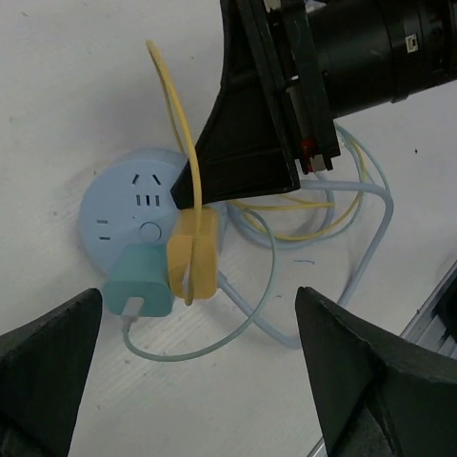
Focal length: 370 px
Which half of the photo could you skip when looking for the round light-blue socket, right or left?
Right
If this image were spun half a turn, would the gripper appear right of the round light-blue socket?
No
